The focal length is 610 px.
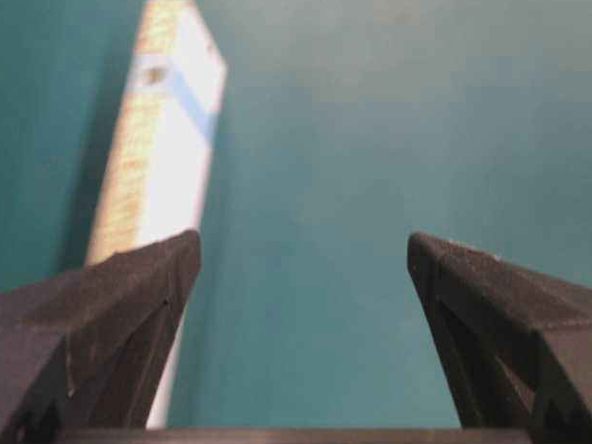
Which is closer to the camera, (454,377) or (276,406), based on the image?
(454,377)

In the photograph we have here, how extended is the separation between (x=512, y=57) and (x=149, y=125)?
0.165 metres

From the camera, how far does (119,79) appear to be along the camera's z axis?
0.304m

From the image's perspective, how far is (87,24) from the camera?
0.314 m

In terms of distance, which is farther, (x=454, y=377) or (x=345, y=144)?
(x=345, y=144)

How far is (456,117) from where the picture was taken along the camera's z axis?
0.275 m

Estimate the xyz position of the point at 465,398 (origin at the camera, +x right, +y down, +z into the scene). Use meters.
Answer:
(0.034, 0.035, 0.123)

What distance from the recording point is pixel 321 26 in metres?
0.296

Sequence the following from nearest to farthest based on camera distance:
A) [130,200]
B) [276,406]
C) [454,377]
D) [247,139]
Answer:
[454,377]
[130,200]
[276,406]
[247,139]

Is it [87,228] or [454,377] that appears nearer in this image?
[454,377]

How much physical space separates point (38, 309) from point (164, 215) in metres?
0.162

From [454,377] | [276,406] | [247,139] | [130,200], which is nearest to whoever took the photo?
[454,377]

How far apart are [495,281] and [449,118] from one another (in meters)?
0.185

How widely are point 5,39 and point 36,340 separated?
294mm

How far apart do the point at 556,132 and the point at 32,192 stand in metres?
0.243

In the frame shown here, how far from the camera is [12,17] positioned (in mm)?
322

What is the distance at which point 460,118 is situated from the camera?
10.80 inches

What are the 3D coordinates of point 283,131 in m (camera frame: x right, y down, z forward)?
(-0.006, -0.042, 0.284)

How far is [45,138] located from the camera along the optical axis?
11.78 inches

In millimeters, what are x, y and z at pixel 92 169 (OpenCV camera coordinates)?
(-97, -25, 292)

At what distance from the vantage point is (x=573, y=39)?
0.278 m

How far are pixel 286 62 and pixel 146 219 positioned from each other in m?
0.112

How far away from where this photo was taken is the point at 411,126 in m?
0.277
